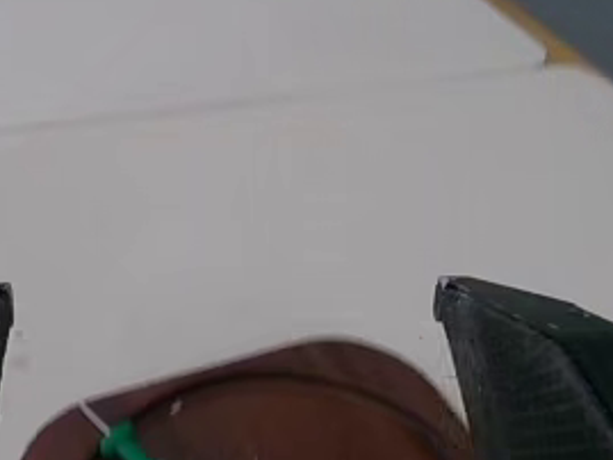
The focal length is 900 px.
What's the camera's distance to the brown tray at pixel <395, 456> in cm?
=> 19.4
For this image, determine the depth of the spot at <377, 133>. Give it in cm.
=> 31.2
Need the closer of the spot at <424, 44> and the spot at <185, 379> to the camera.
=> spot at <185, 379>
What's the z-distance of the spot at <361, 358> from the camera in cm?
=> 21.2
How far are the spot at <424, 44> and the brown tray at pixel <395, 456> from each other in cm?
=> 21.6
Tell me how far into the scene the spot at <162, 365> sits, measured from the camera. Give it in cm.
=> 21.3
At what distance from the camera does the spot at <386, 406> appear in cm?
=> 20.4
